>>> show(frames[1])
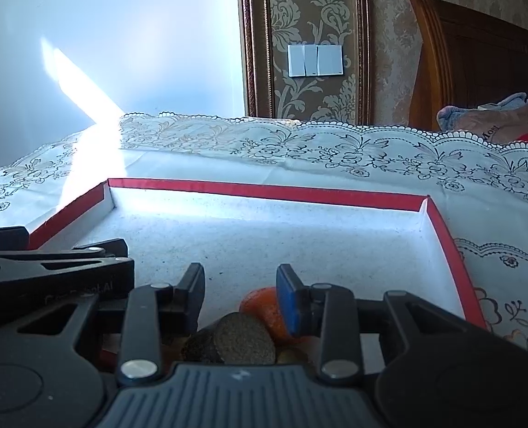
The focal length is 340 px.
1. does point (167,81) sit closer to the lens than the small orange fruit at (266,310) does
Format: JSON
{"answer": false}
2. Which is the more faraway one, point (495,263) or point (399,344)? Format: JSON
{"answer": "point (495,263)"}
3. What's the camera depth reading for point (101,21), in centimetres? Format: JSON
{"answer_cm": 70.1}
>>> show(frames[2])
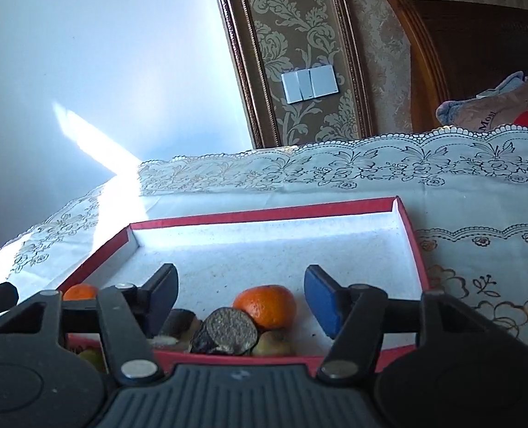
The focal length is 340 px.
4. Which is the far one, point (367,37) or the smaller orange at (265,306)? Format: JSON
{"answer": "point (367,37)"}
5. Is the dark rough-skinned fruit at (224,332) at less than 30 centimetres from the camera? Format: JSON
{"answer": true}
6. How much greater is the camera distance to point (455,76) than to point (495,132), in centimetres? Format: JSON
{"answer_cm": 55.7}
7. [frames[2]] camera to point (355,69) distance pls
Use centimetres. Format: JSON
{"answer_cm": 99.3}
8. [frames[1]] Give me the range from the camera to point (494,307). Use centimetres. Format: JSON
{"answer_cm": 19.6}
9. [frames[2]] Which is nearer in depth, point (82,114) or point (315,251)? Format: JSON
{"answer": "point (315,251)"}
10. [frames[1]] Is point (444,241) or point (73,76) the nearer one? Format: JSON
{"answer": "point (444,241)"}
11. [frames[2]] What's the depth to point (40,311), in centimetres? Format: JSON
{"answer_cm": 7.2}
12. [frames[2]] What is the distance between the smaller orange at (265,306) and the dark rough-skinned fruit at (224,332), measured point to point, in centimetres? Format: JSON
{"answer_cm": 3.3}
